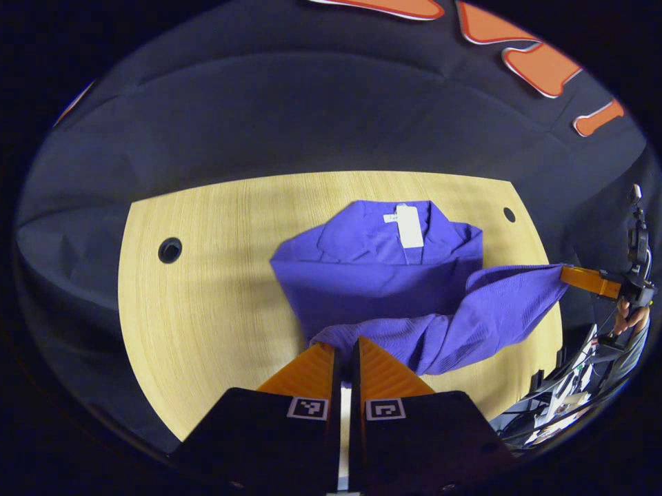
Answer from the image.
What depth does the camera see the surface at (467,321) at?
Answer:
Estimated at 15.6 centimeters.
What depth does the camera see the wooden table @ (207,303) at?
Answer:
Estimated at 33.8 centimeters.
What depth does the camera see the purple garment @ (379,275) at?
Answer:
Estimated at 39.5 centimeters.
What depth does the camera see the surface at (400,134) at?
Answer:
Estimated at 31.9 centimeters.
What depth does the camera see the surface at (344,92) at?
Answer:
Estimated at 21.0 centimeters.
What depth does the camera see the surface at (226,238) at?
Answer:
Estimated at 39.1 centimeters.
